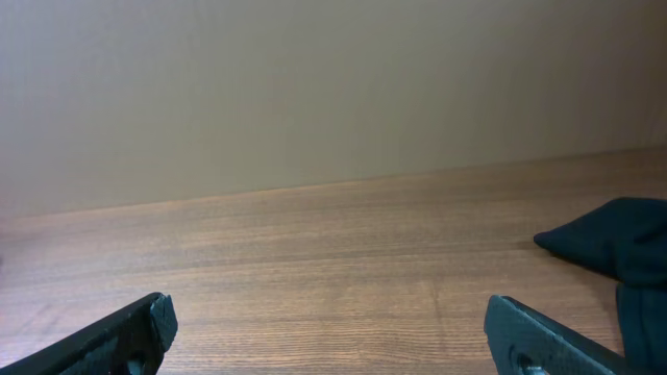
<question>From the wrist camera, does the black garment seen at 612,241 show up left or right of the gripper?</question>
<answer>right</answer>
<question>The black garment seen at 612,241: still ahead of the fingertips after they advance 9 centimetres in the direction they face?</question>
<answer>yes</answer>
